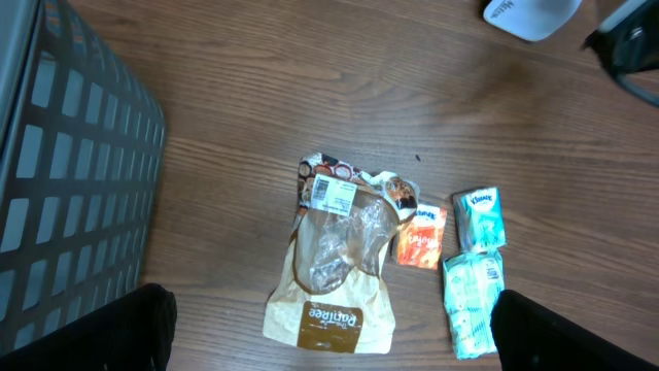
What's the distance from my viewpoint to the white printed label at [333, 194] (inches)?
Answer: About 14.8 in
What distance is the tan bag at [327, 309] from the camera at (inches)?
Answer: About 14.8 in
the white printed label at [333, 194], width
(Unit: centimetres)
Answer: About 4.8 cm
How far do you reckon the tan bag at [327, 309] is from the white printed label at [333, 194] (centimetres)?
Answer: About 12.9 cm
